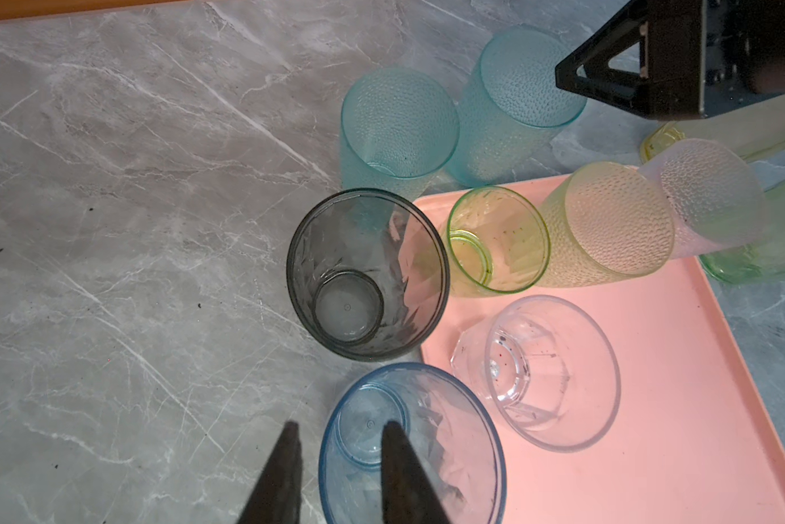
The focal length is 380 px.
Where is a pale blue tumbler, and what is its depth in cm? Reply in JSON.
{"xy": [399, 120], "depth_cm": 25.0}
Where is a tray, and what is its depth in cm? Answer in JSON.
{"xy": [680, 497], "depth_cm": 29.6}
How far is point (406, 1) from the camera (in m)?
0.43
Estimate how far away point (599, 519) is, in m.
0.29
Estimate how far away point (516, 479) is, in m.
0.29
